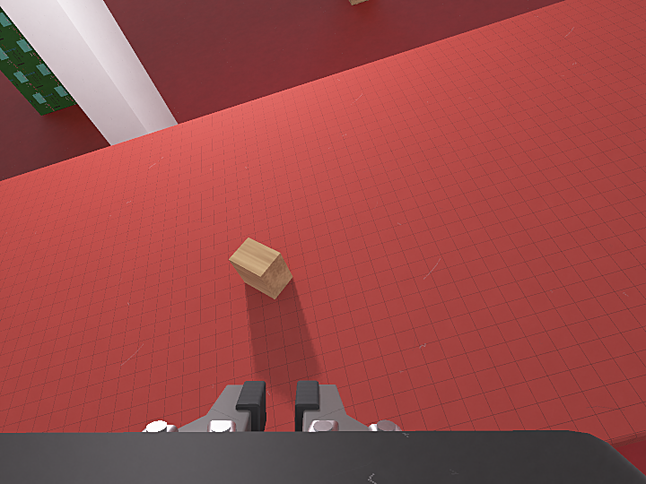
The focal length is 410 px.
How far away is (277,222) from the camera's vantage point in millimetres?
500

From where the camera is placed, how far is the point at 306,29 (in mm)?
2535

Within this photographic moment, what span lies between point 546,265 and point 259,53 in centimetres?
246.8

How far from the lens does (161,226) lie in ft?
1.788

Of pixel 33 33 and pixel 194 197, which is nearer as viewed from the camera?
pixel 194 197

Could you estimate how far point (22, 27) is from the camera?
3.782 feet

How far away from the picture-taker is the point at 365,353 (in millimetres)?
374

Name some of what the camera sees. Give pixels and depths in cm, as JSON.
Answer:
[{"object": "block", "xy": [261, 267], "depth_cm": 40.5}]

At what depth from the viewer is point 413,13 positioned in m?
2.346

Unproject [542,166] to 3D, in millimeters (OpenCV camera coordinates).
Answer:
(246, -85, 460)

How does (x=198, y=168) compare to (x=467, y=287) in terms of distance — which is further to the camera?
(x=198, y=168)

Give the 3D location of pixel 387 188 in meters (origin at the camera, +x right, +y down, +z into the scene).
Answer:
(0.077, -0.064, 0.493)

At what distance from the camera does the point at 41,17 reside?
1143 millimetres

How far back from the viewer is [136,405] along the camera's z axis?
39.5cm

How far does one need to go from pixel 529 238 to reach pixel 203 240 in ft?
1.213

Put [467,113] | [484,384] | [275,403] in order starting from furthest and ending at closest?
[467,113] → [275,403] → [484,384]

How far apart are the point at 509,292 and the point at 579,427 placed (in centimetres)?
11.9

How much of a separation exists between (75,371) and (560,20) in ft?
2.650
